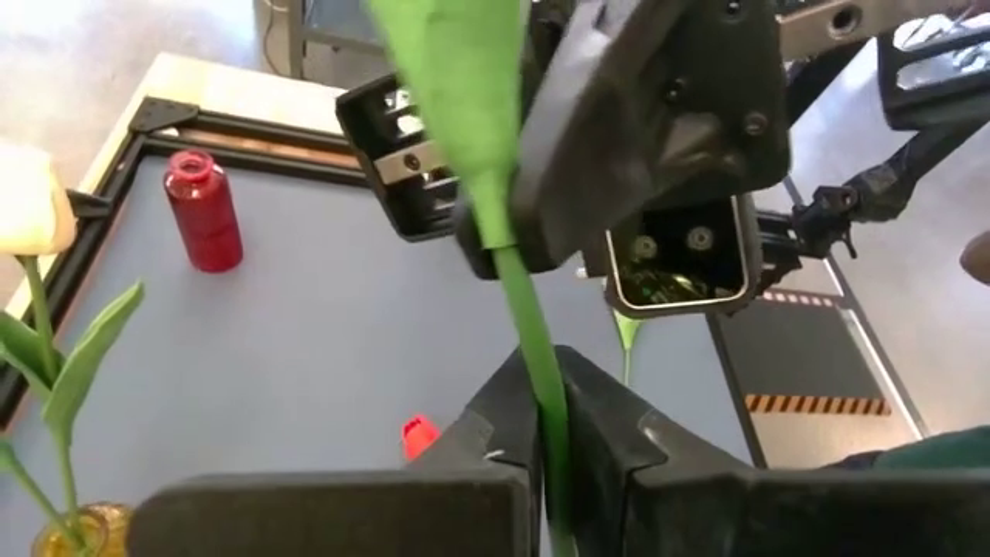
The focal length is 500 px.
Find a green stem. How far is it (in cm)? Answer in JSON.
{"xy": [25, 480], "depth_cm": 26.3}
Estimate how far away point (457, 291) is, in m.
0.603
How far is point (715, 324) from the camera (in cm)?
68.9
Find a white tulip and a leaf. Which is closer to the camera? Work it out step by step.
White tulip: pixel (36, 209), depth: about 20.2 cm
Leaf: pixel (73, 384), depth: about 24.3 cm
Depths: 20.2 < 24.3
Closer: white tulip
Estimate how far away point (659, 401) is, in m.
0.596
